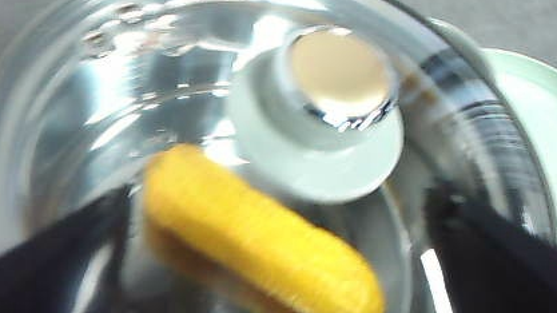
From the camera's view, the space between the lid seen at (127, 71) and the corn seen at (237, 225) lies on which side of the corn, right or left?
Options: left | right
Answer: left
Is 'go left' good advice for getting the gripper to the lid, judging by the camera view?
Options: no | yes
Answer: yes
